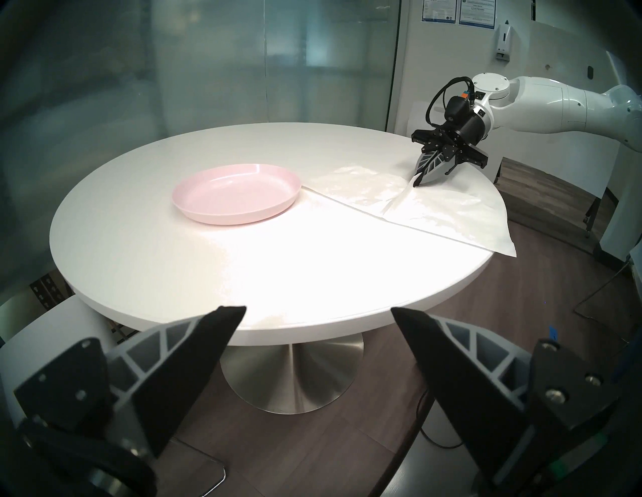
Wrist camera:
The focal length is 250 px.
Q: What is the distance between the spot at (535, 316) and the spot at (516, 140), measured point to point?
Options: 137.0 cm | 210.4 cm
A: 137.0 cm
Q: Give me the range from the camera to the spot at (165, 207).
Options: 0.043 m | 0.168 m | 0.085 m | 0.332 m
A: 0.332 m
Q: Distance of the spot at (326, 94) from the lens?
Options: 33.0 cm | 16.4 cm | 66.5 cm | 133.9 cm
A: 133.9 cm
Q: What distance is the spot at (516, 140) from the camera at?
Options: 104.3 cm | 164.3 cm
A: 164.3 cm
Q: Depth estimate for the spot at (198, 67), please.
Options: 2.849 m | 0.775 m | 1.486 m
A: 0.775 m
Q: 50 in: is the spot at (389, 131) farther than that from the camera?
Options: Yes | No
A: Yes
